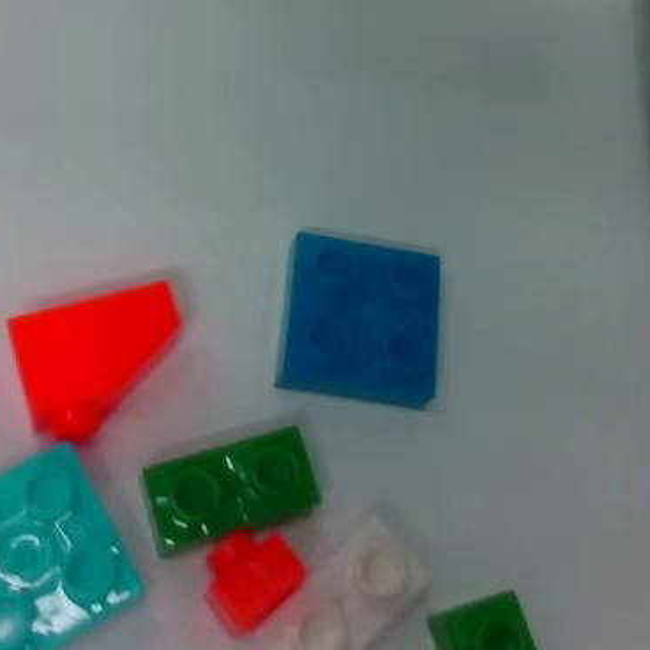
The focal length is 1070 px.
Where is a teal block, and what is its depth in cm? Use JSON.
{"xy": [25, 560], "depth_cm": 18.5}
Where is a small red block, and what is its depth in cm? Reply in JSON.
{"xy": [260, 574], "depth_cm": 19.1}
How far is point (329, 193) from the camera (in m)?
0.232
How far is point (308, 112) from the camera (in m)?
0.239
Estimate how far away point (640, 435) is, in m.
0.221
